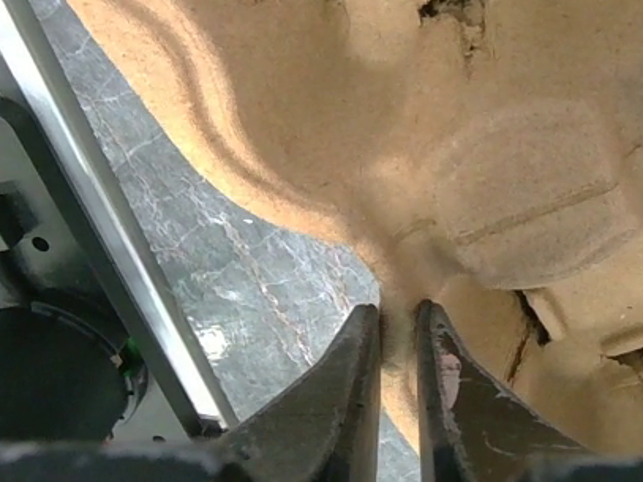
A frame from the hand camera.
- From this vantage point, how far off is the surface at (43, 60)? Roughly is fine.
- 0.22 m.
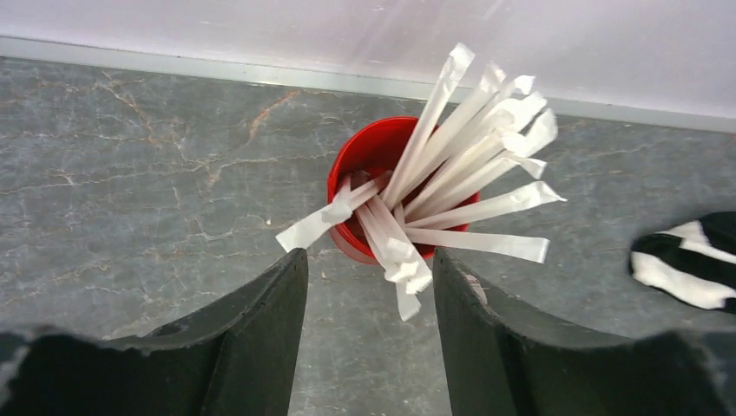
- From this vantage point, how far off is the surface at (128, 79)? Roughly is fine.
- 0.39 m.
